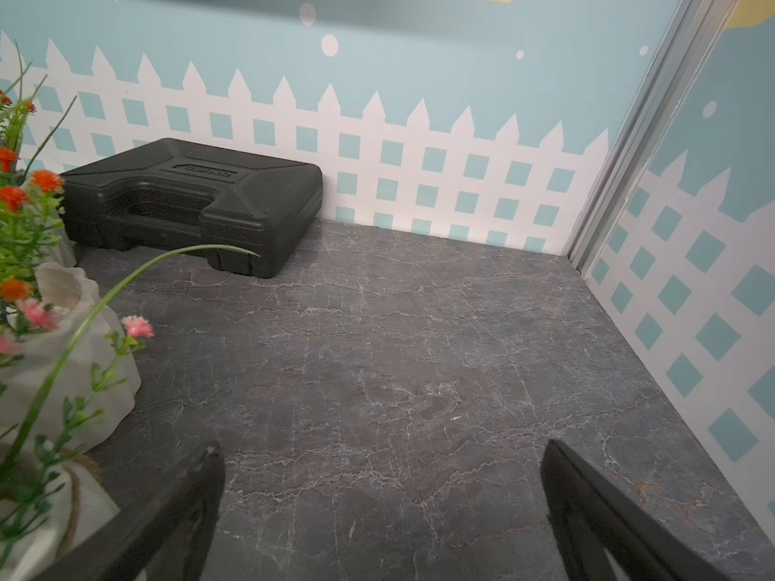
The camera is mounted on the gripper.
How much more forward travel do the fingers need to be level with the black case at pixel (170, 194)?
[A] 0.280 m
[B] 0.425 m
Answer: [A] 0.280 m
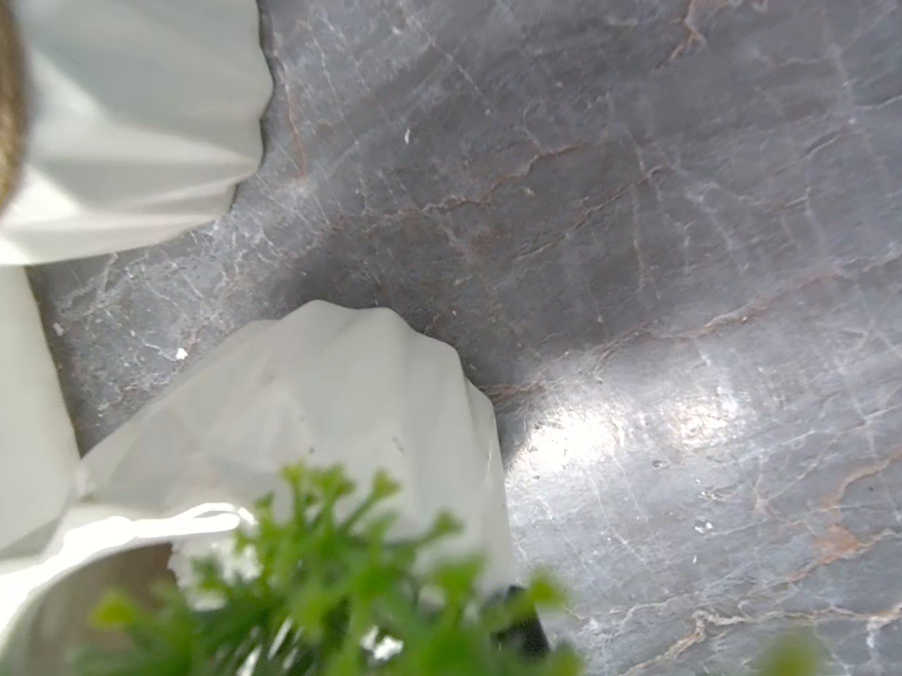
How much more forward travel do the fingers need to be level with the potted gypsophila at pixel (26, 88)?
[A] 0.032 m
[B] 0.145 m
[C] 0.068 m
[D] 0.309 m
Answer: [A] 0.032 m
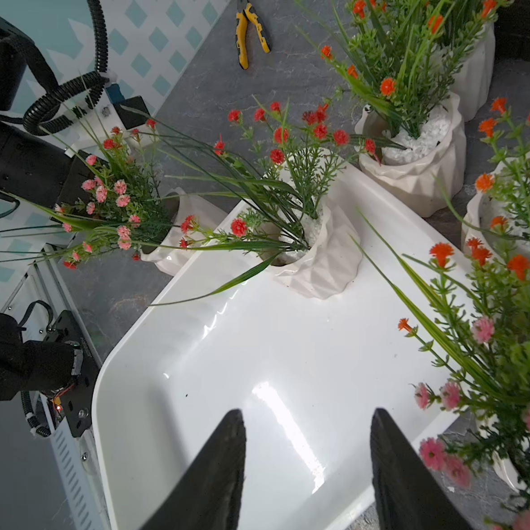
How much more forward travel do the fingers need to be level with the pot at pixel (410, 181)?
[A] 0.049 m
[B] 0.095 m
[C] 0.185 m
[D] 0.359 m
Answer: [C] 0.185 m
